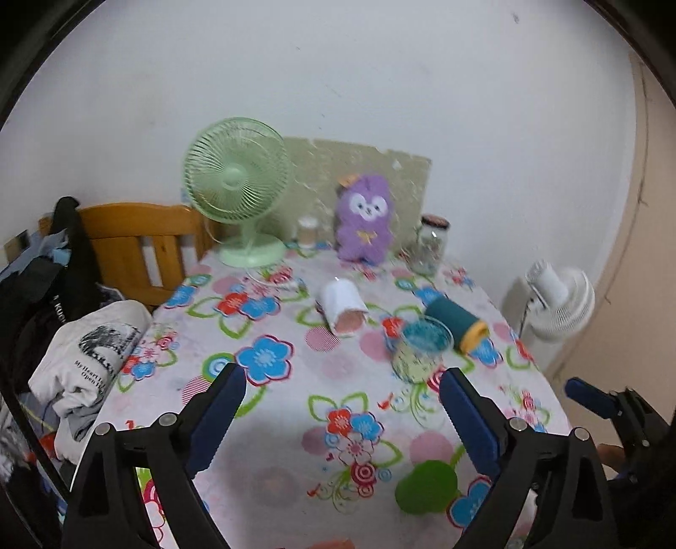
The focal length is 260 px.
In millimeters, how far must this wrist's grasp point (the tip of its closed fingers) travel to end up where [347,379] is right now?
225

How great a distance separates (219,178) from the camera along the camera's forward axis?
1.322ft

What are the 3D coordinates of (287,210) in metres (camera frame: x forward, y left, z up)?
(0.664, 0.142, 0.228)

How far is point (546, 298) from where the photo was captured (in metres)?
0.658

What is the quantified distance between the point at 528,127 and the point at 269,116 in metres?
0.772

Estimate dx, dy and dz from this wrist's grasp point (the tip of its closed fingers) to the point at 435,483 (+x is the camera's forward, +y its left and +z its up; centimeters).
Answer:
(5.2, -8.8, -13.9)

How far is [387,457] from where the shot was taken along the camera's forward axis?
0.247 metres

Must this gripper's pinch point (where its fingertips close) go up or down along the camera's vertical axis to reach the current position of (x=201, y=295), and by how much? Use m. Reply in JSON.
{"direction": "up", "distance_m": 0.035}

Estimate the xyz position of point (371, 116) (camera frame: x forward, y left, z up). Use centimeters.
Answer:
(53.6, -7.6, 44.8)

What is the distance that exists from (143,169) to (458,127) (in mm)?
909

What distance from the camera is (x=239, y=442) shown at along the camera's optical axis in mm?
240

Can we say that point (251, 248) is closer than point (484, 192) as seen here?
Yes

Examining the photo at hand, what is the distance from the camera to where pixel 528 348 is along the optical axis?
1.030m

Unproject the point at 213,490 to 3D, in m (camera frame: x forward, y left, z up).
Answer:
(0.184, 0.128, -0.198)

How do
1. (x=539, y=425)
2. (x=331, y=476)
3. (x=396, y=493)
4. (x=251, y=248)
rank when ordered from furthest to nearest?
(x=251, y=248), (x=539, y=425), (x=331, y=476), (x=396, y=493)

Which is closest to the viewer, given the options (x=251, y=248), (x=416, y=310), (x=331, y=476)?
(x=331, y=476)

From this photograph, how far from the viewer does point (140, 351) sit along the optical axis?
31.0 centimetres

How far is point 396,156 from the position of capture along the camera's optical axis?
1.962ft

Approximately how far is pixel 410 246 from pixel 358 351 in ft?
1.496

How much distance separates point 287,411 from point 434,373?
8.64 inches

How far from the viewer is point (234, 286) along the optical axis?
0.491 metres

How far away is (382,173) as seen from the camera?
622 mm

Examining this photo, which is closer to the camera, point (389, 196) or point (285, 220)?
point (389, 196)

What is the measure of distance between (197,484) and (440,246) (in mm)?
642

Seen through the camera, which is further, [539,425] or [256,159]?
[256,159]

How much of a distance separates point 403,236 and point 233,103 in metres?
0.604

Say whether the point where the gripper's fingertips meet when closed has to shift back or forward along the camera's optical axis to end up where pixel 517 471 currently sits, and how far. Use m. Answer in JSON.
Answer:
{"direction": "back", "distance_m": 0.084}
